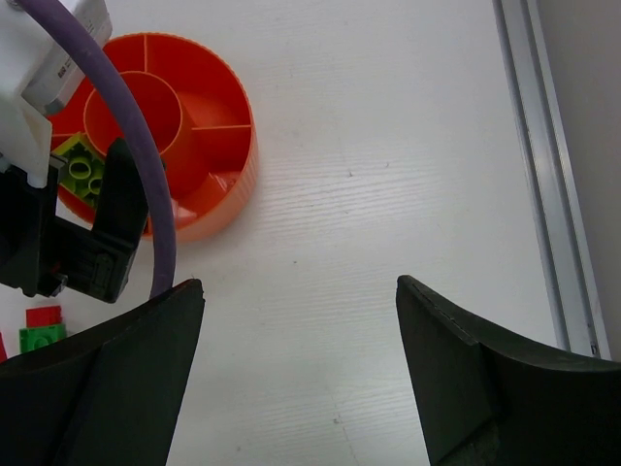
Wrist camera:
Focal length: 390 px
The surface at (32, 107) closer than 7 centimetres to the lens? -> No.
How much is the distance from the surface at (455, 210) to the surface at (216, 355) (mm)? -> The distance from the surface at (455, 210) to the surface at (216, 355) is 262 millimetres.
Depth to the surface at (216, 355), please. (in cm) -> The estimated depth of the surface at (216, 355) from the camera is 34.2 centimetres.
